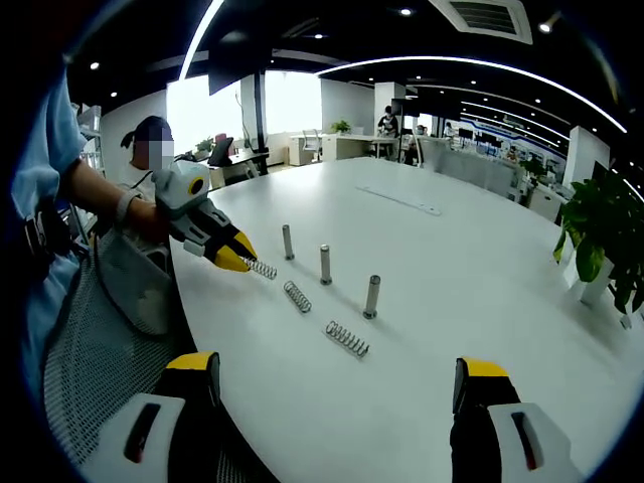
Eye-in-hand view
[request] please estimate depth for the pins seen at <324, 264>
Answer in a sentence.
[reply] The distance between the lens and the pins seen at <324, 264> is 28.5 cm.
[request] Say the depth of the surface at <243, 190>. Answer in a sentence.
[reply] The surface at <243, 190> has a depth from the camera of 70.5 cm.
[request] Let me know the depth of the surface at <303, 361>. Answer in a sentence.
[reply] The surface at <303, 361> is at a depth of 20.4 cm.
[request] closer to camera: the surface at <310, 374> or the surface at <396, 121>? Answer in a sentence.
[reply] In this photo, of the surface at <310, 374> and the surface at <396, 121>, the one closer to the camera is the surface at <310, 374>.
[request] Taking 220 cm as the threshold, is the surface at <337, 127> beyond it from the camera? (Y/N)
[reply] Y
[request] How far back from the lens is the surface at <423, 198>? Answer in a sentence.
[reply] Measured from the camera, the surface at <423, 198> is 61.3 cm away.
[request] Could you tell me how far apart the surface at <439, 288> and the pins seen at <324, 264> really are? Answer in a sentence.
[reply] The distance of the surface at <439, 288> from the pins seen at <324, 264> is about 17.5 cm.
